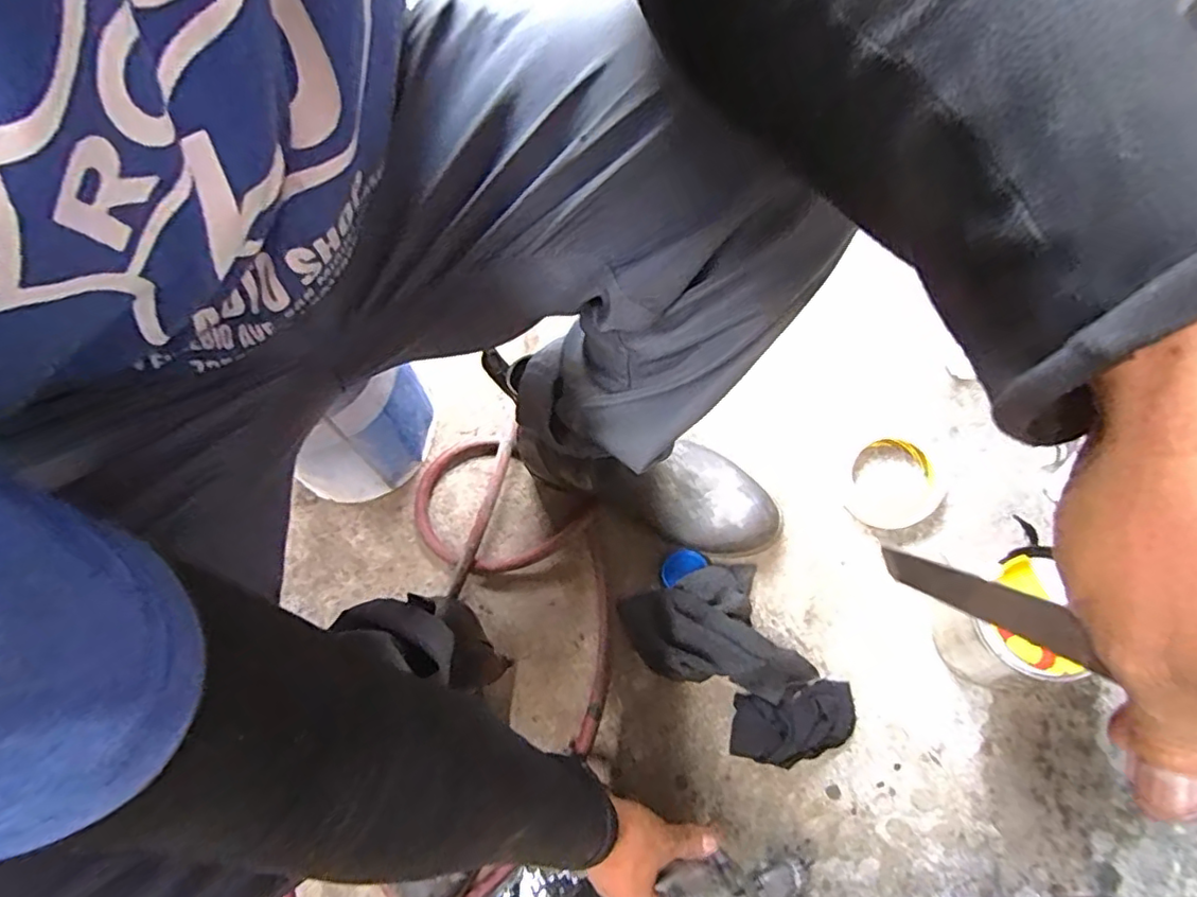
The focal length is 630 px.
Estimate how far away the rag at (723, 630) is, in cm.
58.0
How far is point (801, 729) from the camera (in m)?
0.56
